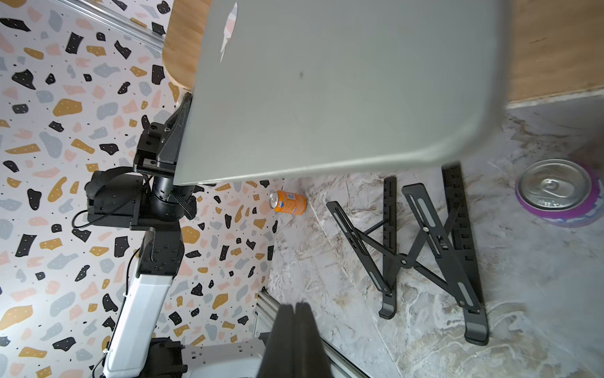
Input: Let me know how far beyond the spot at (467, 239) the spot at (140, 115) sits along the viewing direction. Measure in mm.
Output: About 288 mm
Input: How far away from the viewer does the spot at (61, 114) sit (mm)?
Output: About 586 mm
Input: Depth comparison between the spot at (177, 161) and the spot at (154, 221): which is farther?
Output: The spot at (154, 221)
Input: Find the real distance, not the image one, between the spot at (467, 239) and the spot at (361, 183). Measure in mm.
Output: About 261 mm
